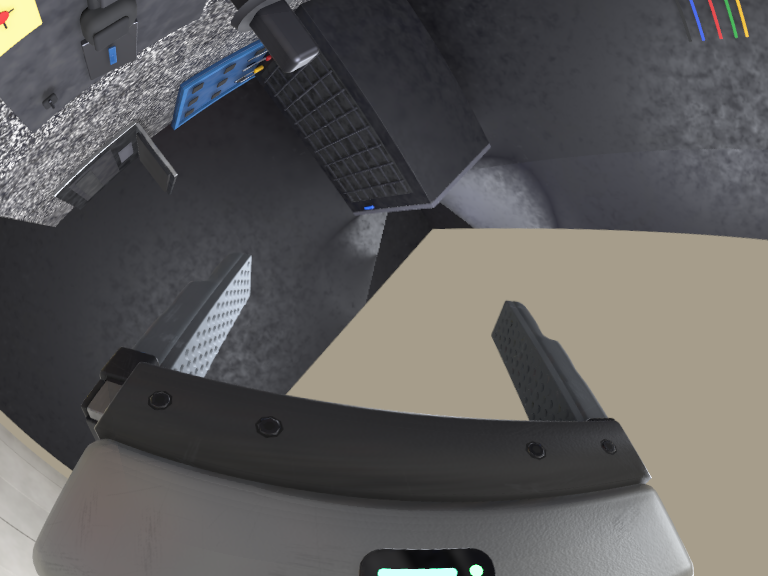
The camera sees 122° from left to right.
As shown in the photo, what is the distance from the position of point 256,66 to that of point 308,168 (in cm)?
104.4

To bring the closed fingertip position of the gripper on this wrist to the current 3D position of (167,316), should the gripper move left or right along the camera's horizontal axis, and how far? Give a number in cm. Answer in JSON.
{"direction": "left", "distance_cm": 6.2}

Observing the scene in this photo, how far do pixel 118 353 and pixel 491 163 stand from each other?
7.536 feet

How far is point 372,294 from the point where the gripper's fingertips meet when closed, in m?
2.604

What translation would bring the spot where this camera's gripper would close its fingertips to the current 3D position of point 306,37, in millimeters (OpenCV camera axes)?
(-90, -304, 198)

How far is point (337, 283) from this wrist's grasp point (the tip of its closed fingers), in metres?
2.433

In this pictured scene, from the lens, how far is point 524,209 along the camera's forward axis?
2.192m

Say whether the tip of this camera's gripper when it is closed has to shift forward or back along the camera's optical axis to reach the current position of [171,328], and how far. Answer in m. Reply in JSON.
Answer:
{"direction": "back", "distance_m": 0.065}

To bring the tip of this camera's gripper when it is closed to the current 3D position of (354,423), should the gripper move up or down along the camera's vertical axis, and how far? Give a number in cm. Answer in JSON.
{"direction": "down", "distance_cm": 2.0}

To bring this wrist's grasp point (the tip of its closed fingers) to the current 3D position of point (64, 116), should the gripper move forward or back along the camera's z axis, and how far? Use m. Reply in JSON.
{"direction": "forward", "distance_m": 0.318}

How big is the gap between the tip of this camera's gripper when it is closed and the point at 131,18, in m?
0.560

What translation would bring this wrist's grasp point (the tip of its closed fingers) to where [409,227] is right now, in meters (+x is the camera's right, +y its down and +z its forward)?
(0.210, -0.498, 2.748)

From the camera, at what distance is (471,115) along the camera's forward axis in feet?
4.565

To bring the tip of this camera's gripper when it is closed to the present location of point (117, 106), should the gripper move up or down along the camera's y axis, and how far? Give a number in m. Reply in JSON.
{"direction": "up", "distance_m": 0.468}

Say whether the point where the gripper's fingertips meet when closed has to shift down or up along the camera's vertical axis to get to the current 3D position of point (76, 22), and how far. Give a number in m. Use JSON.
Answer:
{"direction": "up", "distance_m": 0.379}

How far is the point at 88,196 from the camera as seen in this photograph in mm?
1023

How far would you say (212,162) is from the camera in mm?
1936

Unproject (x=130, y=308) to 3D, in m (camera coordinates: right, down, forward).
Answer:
(-1.479, 0.120, 1.736)

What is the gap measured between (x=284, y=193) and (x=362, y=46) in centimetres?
135.0

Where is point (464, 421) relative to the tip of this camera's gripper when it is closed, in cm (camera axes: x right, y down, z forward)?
(1.8, 2.2, -8.6)
